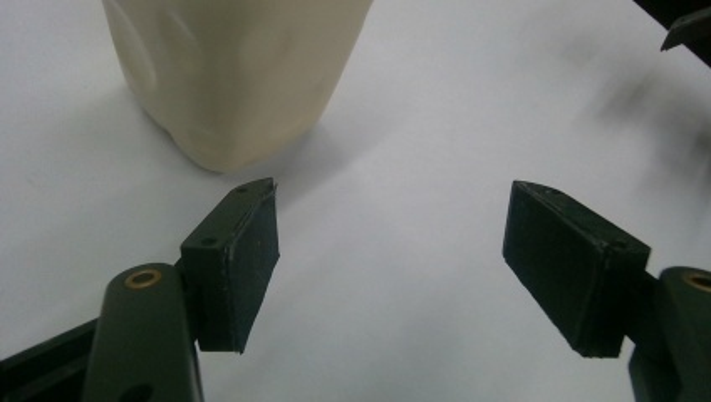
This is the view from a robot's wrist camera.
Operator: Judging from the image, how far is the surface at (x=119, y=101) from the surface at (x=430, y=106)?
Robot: approx. 19.0 cm
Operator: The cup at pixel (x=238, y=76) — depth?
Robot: approx. 11.7 cm
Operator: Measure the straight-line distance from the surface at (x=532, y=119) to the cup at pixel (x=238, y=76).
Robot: approx. 25.7 cm
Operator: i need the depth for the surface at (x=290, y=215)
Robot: approx. 18.8 cm
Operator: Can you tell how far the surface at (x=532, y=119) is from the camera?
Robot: approx. 29.7 cm
